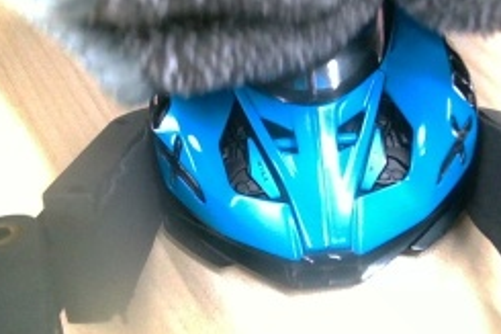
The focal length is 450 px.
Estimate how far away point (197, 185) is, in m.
0.078
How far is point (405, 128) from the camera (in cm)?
7.7
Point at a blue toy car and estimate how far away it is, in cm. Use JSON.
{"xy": [315, 160], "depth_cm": 7.5}
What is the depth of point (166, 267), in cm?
9.8
